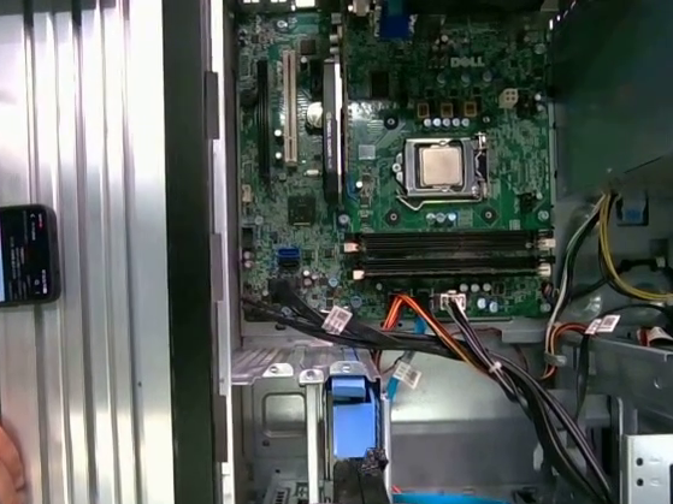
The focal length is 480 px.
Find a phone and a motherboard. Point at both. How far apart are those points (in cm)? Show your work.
Phone: pixel (0, 252), depth: about 37.9 cm
Motherboard: pixel (394, 135), depth: about 37.2 cm
Offset in the image plane: about 32.8 cm
Depth offset = 37.9 - 37.2 = 0.7 cm
Total distance = sqrt(offset in the image plane^2 + depth offset^2) = sqrt(32.8^2 + 0.7^2) = 32.8 cm
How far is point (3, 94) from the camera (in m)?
0.391
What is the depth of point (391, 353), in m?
0.333
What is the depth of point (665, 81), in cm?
25.4
